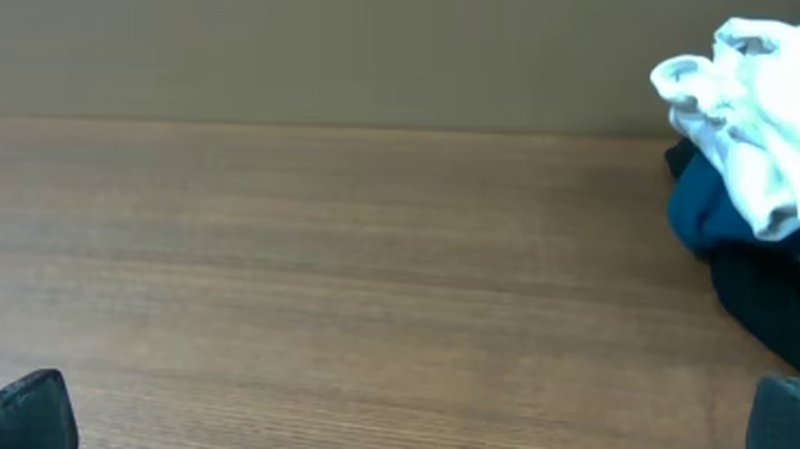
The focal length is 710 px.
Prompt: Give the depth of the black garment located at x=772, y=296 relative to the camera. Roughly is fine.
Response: The depth is 37 centimeters.

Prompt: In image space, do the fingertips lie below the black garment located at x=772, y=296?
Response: Yes.

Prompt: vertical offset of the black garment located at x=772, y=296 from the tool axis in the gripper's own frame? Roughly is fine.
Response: Shift 15 centimeters down.

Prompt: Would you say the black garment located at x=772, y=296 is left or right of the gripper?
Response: I'm going with right.

